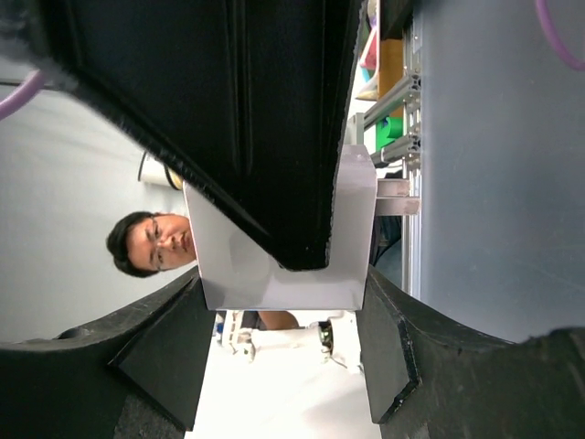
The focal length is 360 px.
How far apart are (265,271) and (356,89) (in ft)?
4.118

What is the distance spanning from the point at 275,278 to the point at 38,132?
2.526 metres

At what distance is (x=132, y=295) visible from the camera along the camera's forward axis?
2.149 meters

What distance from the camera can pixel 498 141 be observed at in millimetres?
481

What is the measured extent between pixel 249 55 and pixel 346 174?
0.050m

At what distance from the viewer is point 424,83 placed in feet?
2.239

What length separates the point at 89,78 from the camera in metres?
0.070

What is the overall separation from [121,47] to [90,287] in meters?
2.413

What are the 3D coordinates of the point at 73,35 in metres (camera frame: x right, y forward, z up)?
(-0.043, 0.067, 0.034)

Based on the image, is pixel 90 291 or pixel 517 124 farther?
pixel 90 291

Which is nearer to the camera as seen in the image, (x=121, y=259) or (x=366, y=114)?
(x=366, y=114)

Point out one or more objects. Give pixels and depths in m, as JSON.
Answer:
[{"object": "person", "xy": [152, 242], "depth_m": 1.028}]

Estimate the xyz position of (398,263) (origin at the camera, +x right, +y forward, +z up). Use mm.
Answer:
(259, 938, -121)

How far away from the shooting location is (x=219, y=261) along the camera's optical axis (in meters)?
0.128

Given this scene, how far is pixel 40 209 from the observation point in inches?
82.03

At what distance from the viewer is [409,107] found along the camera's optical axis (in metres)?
0.734

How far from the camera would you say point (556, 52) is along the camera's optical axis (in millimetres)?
389

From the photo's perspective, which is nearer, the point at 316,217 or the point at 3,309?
the point at 316,217
